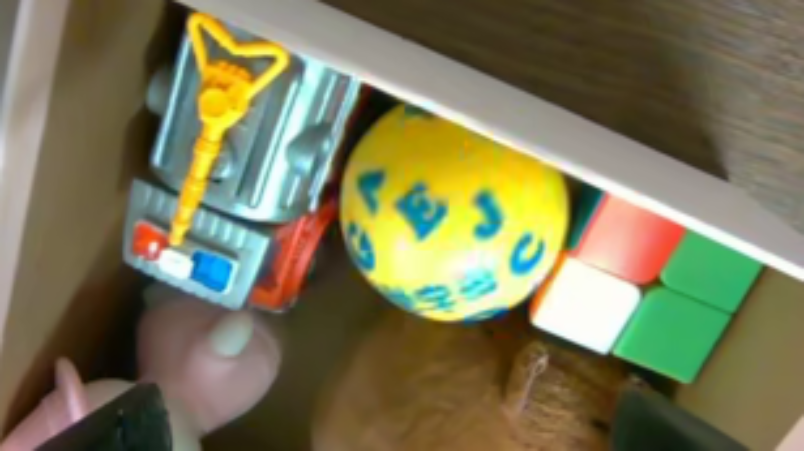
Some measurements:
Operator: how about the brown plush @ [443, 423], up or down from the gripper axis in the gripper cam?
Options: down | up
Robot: down
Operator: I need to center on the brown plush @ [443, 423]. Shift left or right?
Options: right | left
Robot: right
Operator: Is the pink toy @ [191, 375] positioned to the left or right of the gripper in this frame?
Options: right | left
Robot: left
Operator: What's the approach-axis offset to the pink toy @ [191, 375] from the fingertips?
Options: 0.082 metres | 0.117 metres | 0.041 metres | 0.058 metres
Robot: 0.082 metres
